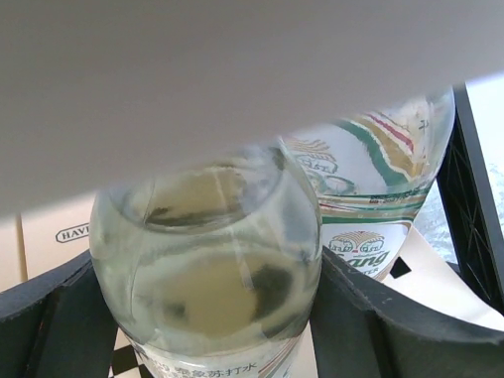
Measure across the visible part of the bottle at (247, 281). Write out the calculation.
Real size ≈ 5.7 cm
Edge pixels: (117, 321), (320, 259)
Apparent size = √((320 - 117)² + (321 - 259)²) = 212 px
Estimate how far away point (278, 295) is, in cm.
9.8
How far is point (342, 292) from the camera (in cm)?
9.3
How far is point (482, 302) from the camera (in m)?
0.209
